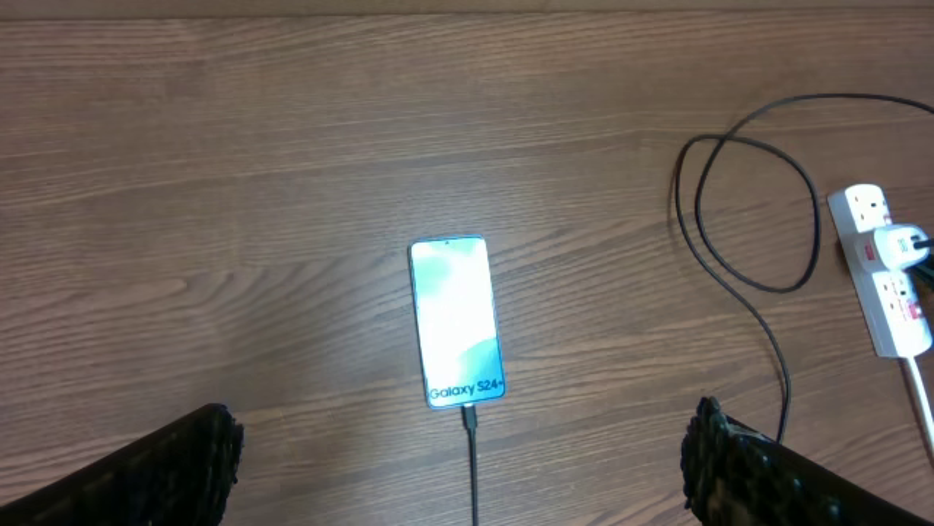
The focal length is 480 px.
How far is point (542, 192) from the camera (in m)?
0.505
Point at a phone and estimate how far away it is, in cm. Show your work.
Position in the image: (453, 284)
Endpoints: (445, 238), (467, 402)
Size in the image = sqrt((467 - 445)^2 + (402 - 238)^2) = 165 px
Actual size ≈ 15.6 cm
Depth = focal length * actual size / size in the image = 480 * 15.6 / 165 = 45.4 cm
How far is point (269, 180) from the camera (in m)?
0.448
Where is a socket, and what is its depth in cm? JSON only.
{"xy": [899, 330], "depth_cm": 54.3}
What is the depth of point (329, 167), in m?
0.462
